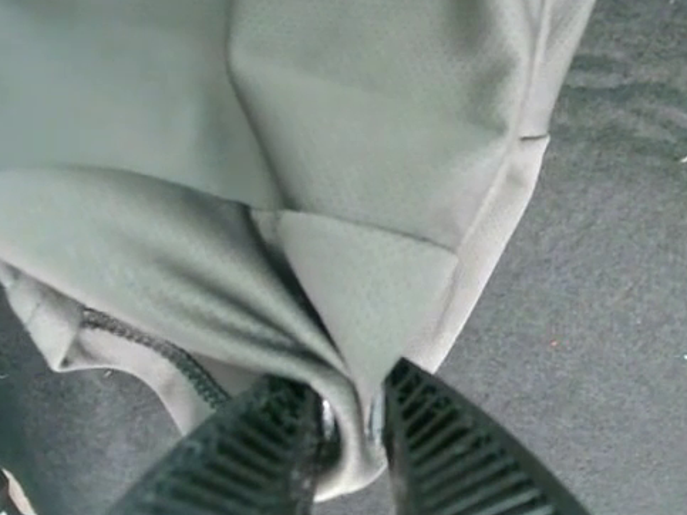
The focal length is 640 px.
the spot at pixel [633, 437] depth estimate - 21 centimetres
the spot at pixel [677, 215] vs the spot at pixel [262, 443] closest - the spot at pixel [262, 443]
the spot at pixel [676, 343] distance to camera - 19 centimetres
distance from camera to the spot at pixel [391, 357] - 12 centimetres
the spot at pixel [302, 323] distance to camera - 12 centimetres
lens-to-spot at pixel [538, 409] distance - 21 centimetres
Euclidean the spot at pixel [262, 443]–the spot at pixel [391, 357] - 3 centimetres
